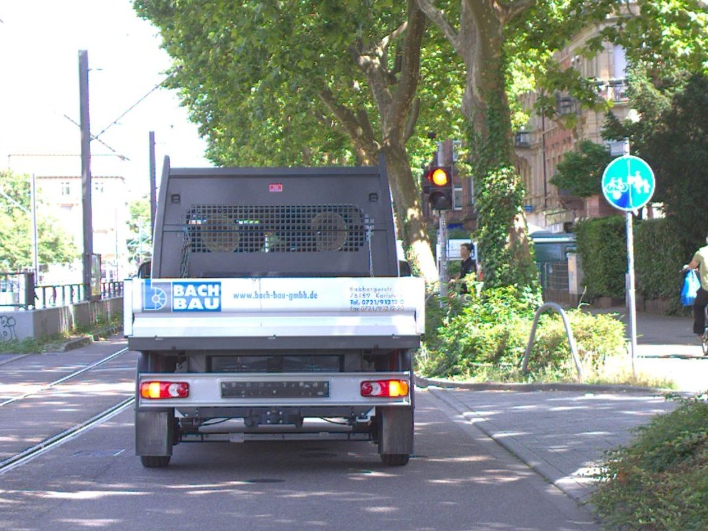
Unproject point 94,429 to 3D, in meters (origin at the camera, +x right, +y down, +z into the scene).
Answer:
(-2.40, 1.51, 20.46)

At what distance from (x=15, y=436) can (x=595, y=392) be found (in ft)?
23.3

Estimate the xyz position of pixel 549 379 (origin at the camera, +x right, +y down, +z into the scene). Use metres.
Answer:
(2.25, 1.30, 25.45)

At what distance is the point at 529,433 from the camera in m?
19.3

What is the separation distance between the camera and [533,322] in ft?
89.3

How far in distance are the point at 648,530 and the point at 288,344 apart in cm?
403

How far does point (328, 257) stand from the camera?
17432mm

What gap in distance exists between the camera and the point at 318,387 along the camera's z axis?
15414 millimetres

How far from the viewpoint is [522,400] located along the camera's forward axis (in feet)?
77.3

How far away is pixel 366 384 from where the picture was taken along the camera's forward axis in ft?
50.8

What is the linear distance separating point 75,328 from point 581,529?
33.8 metres

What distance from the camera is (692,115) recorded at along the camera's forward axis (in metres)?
47.0

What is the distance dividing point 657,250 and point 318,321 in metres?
40.6

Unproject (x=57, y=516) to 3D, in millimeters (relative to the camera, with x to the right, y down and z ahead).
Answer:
(-1815, 1525, 13537)

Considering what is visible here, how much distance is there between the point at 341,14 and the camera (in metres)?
38.4

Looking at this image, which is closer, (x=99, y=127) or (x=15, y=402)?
(x=15, y=402)

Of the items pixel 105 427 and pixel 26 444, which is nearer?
pixel 26 444

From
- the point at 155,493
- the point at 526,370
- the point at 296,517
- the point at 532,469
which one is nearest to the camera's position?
the point at 296,517

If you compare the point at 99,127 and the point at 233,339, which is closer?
the point at 233,339

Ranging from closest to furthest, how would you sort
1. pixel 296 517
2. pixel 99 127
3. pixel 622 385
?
pixel 296 517 < pixel 622 385 < pixel 99 127

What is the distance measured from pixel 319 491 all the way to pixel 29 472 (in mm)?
2588

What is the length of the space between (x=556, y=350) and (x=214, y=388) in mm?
11770

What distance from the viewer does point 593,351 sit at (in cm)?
2542
